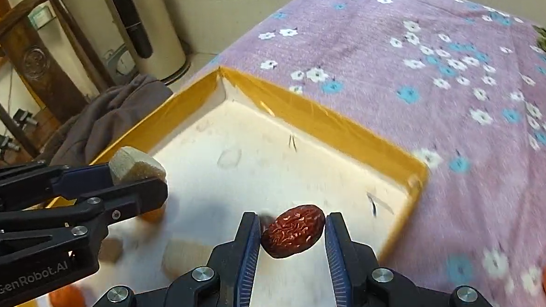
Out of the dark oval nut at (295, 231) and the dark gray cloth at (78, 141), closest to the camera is the dark oval nut.
